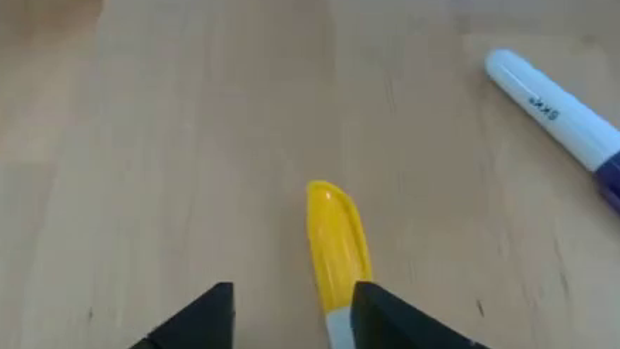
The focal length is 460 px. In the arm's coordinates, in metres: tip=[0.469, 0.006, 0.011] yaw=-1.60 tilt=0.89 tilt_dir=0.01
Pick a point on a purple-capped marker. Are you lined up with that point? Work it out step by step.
Purple-capped marker: pixel (600, 151)
Going straight down, the gripper lands at: (292, 323)
Offset right in the picture ≈ 0.093 m
Offset up in the picture ≈ 0.047 m
Picture right, in the arm's axes = (cos(yaw), sin(yaw)) = (cos(-1.60), sin(-1.60)) = (-0.029, -1.000)
Picture up, in the arm's axes = (-sin(yaw), cos(yaw)) = (1.000, -0.029)
Move = offset right · picture right + offset up · picture up = 0.093 · (-0.029, -1.000) + 0.047 · (1.000, -0.029) = (0.044, -0.094) m
New position = tip + move = (0.469, 0.006) + (0.044, -0.094) = (0.513, -0.088) m
Length of the move = √(0.044² + (-0.094)²) = 0.104 m
Lined up (within 0.02 m)? 0.104 ≥ 0.02, so no
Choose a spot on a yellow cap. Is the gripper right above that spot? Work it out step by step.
Yellow cap: pixel (336, 243)
Going straight down, the gripper lands at: (292, 323)
Offset right in the picture ≈ 0.012 m
Offset up in the picture ≈ 0.018 m
Picture right, in the arm's axes = (cos(yaw), sin(yaw)) = (cos(-1.60), sin(-1.60)) = (-0.029, -1.000)
Picture up, in the arm's axes = (-sin(yaw), cos(yaw)) = (1.000, -0.029)
Move = offset right · picture right + offset up · picture up = 0.012 · (-0.029, -1.000) + 0.018 · (1.000, -0.029) = (0.018, -0.013) m
New position = tip + move = (0.469, 0.006) + (0.018, -0.013) = (0.487, -0.007) m
Length of the move = √(0.018² + (-0.013)²) = 0.022 m
Lined up (within 0.02 m)? 0.022 ≥ 0.02, so no
